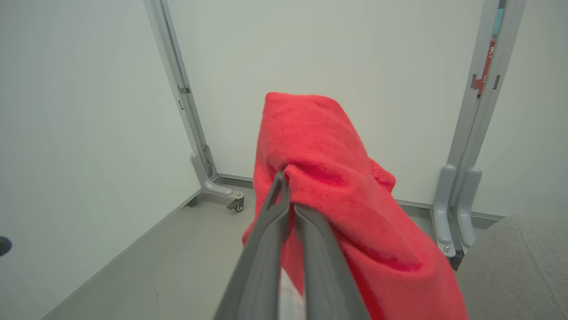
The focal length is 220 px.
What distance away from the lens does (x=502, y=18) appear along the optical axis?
1.530 ft

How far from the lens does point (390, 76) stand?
611 millimetres

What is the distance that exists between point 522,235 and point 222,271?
716 mm

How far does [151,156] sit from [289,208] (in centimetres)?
79.8

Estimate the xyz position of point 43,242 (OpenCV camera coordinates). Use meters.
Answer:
(-0.589, 0.204, 0.501)

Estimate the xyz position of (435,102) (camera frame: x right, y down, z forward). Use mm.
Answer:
(424, -160, 598)

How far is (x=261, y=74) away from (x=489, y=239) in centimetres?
72.8

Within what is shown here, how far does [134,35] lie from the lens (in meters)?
0.65

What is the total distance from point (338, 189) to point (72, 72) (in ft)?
2.43

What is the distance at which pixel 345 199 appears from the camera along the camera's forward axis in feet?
0.29

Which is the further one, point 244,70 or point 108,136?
point 244,70

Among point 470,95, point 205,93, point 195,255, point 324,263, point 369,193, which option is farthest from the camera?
point 205,93

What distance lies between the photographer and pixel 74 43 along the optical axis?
20.39 inches

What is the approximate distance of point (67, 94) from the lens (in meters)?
0.52

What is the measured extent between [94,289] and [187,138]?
58.9cm

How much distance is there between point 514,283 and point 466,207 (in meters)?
0.47

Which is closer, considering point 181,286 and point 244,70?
point 181,286

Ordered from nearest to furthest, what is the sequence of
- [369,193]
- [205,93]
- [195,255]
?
1. [369,193]
2. [195,255]
3. [205,93]

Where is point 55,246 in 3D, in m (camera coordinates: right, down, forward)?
(-0.579, 0.220, 0.523)

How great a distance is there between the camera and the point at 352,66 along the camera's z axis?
638 mm

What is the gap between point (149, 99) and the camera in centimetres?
71.3

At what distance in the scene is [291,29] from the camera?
2.142 feet

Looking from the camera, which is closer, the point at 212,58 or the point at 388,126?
the point at 388,126
